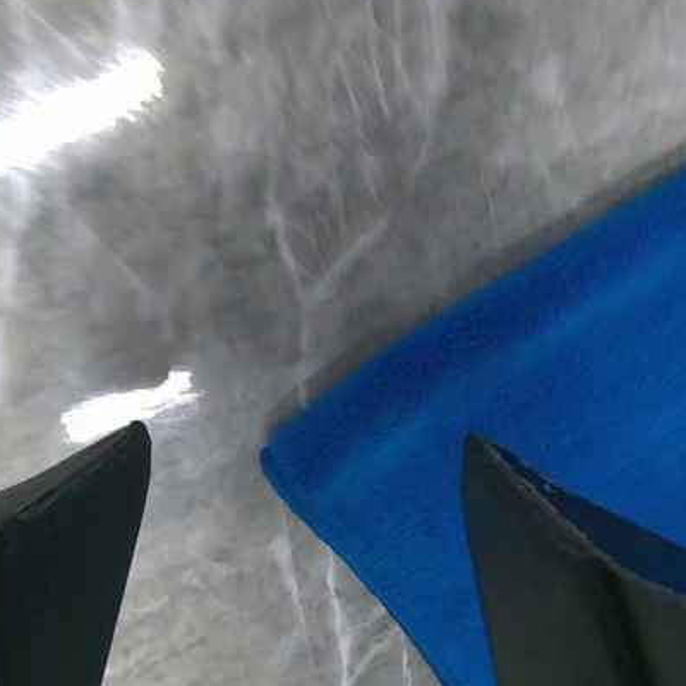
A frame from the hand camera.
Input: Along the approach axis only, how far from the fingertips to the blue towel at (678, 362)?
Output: Approx. 3.7 centimeters.
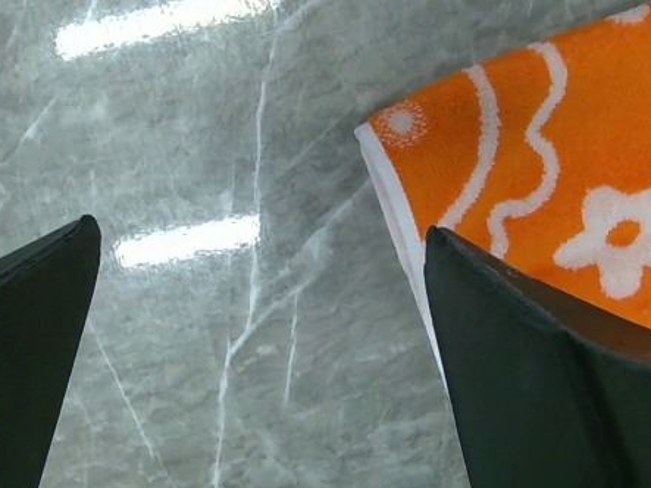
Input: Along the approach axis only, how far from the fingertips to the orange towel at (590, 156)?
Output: Approx. 6.9 centimeters.
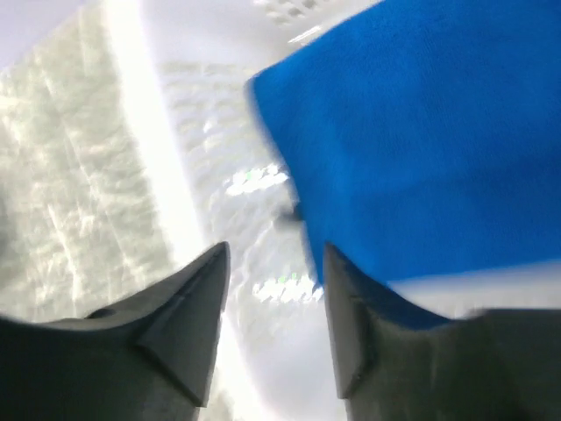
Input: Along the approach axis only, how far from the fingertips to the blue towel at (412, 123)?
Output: Approx. 6.7 centimeters.
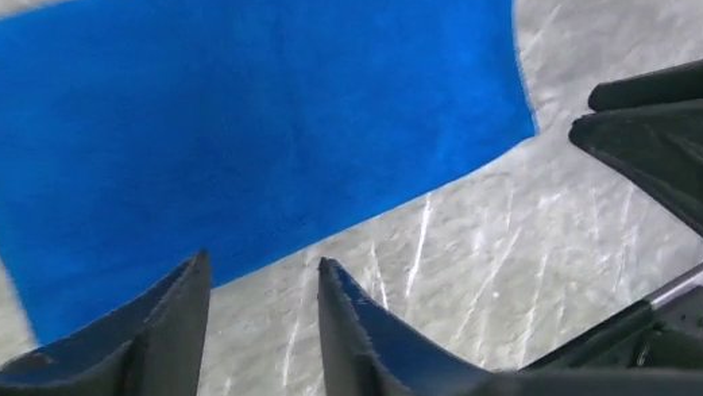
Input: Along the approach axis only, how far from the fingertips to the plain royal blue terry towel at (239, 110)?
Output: Approx. 12.3 centimeters.
